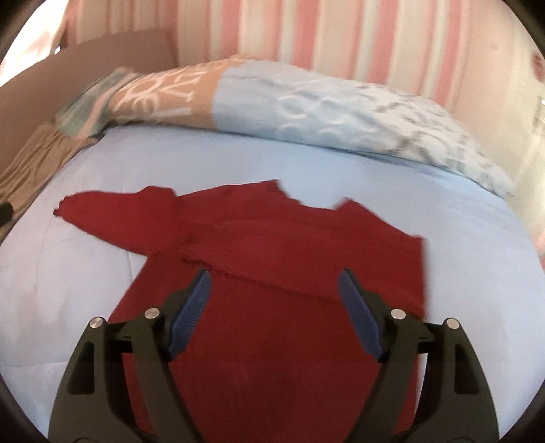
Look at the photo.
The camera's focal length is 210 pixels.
[request] Compare the depth of pixel 306,220 and pixel 134,188; which is closer to the camera?
[reply] Pixel 306,220.
[request] Which of pixel 230,327 and pixel 176,200 is at the greater distance from the camera?
[reply] Pixel 176,200.
[request] Let me know the depth of pixel 348,345. (Unit: mm) A rough figure will do.
[reply] About 199 mm.
[request] How far does pixel 230,327 sit from pixel 246,382 (mm)? A rough figure will do.
[reply] About 67 mm.
[request] What's the depth of pixel 401,299 in this frame (mm)? A rough figure will do.
[reply] About 227 mm.
[request] Distance from camera to pixel 246,382: does it exceed 100 mm? (Y/N)
[reply] Y.
